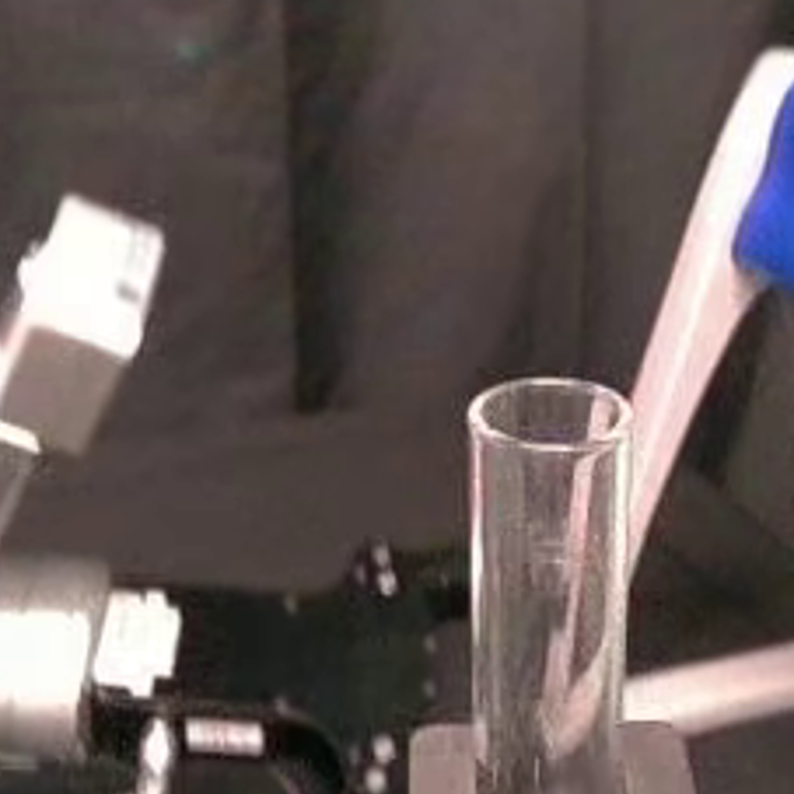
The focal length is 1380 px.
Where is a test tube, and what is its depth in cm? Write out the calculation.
Pixel: (529, 785)
Endpoints: (477, 713), (617, 713)
Size in the image = 617 - 477 = 140 px
True size ≈ 1.4 cm
Distance = focal length · true size / size in the image = 1380 · 1.4 / 140 = 13.8 cm
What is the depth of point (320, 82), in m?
0.792
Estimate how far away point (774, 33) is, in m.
0.843
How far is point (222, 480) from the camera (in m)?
0.759
